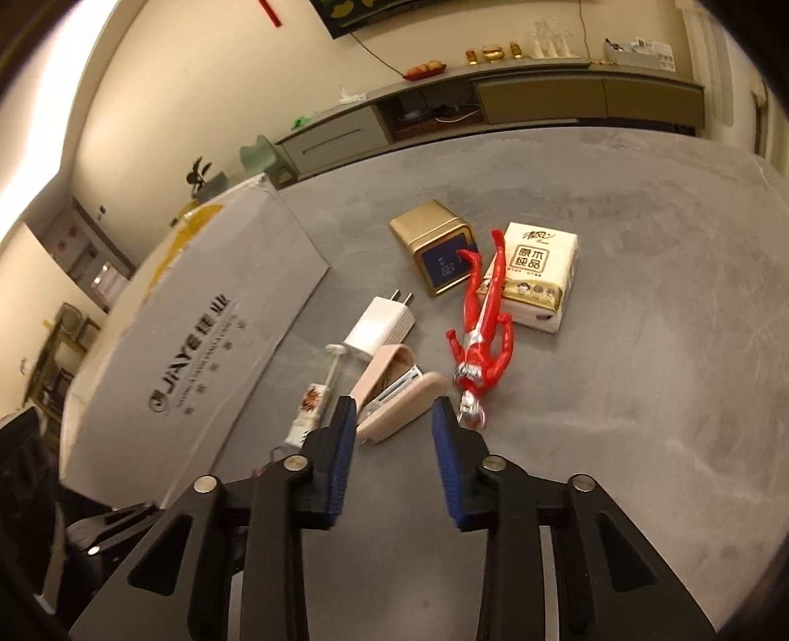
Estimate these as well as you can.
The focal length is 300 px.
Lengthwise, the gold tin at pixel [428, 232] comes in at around 68 mm.
